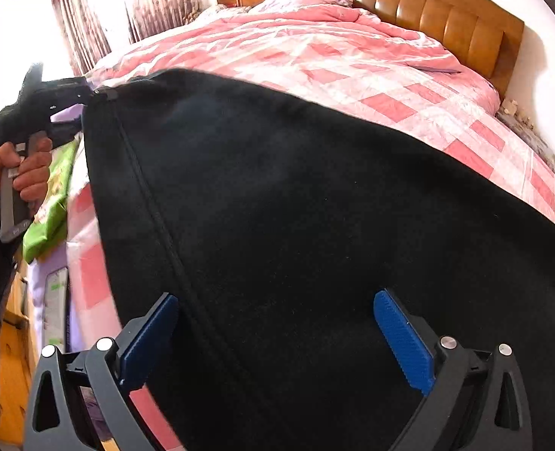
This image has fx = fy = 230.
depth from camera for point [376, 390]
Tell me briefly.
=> Maybe 8.7 cm.
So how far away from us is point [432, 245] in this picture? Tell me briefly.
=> Approximately 12.6 cm.
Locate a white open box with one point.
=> I don't see any white open box in this image.
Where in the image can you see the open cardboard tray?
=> I don't see any open cardboard tray in this image.
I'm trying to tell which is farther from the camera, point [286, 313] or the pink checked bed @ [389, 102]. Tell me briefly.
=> The more distant is the pink checked bed @ [389, 102].
